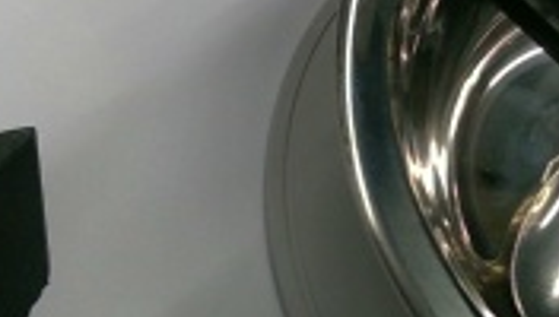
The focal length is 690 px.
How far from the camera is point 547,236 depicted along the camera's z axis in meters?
0.135

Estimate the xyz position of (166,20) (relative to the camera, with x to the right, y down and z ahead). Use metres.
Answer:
(-0.026, -0.032, 0.159)

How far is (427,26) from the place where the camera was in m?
0.124

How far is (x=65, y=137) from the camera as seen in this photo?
0.147 metres

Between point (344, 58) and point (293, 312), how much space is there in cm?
5.6

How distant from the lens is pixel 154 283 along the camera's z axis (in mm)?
138

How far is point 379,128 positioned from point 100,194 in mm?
71

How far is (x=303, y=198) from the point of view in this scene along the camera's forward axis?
0.459 feet

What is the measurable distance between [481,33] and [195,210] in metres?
0.069

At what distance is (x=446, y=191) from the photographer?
0.444ft

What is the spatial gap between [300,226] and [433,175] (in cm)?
2.8

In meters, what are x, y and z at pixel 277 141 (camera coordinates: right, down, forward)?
(0.000, -0.004, 0.145)

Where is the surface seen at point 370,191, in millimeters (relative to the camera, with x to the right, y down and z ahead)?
(12, 4, 92)

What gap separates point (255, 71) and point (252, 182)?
2.7cm

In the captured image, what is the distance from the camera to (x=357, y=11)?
0.102 metres

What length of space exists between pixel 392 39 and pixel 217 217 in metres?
0.058

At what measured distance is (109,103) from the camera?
15.1cm

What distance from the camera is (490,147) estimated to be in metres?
0.142
